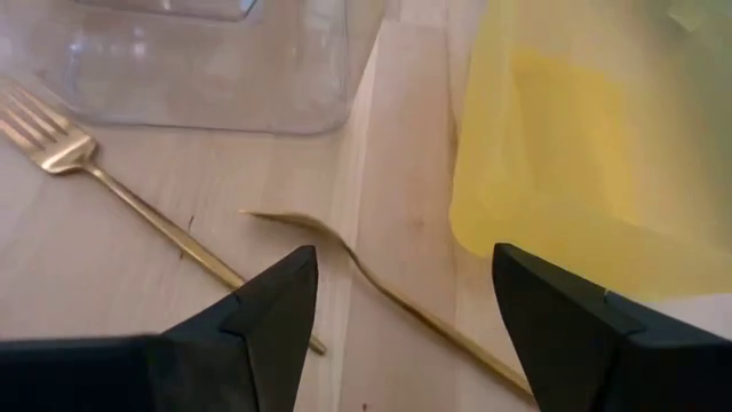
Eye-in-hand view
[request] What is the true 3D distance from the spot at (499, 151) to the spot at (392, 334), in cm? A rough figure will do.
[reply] 9 cm
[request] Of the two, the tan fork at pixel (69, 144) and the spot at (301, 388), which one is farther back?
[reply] The tan fork at pixel (69, 144)
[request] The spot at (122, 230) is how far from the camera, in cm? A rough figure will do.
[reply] 16 cm
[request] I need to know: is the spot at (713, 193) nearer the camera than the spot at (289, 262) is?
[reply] No
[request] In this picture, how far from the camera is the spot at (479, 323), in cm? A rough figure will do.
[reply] 17 cm
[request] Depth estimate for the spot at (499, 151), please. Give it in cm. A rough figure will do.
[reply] 13 cm
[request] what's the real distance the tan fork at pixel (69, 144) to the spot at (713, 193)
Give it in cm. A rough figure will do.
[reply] 30 cm
